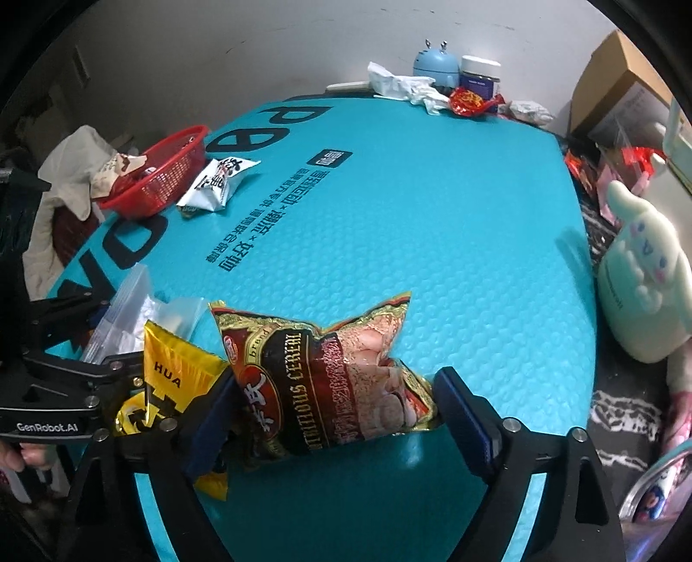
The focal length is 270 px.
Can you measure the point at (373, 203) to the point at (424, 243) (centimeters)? Measured point to point, the point at (373, 203) and the point at (424, 243) are 5.7 centimeters apart.
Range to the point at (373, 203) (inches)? The distance between the lens and the point at (373, 203) is 7.8 inches.
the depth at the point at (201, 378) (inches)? In camera coordinates, the point at (201, 378) has a depth of 3.7 inches.
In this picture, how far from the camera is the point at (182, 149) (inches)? Seen from the camera, the point at (182, 149) lies at a depth of 8.8 inches.
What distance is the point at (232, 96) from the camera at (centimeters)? The z-distance from the camera to the point at (232, 96) is 59.5 centimeters.
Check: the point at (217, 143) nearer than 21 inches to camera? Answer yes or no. yes
